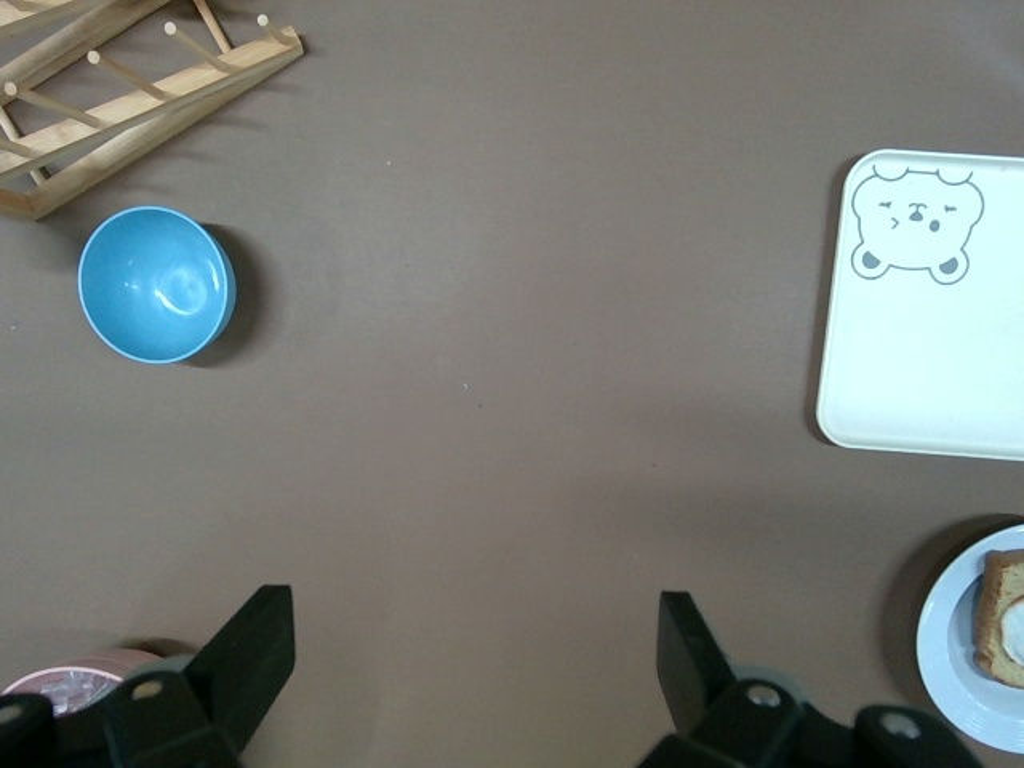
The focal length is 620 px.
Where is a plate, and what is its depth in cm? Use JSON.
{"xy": [980, 704], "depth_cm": 57.2}
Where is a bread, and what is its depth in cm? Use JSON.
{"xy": [1000, 607], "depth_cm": 53.7}
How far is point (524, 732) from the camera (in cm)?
61.6
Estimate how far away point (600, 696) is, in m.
0.609
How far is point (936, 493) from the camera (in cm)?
57.8
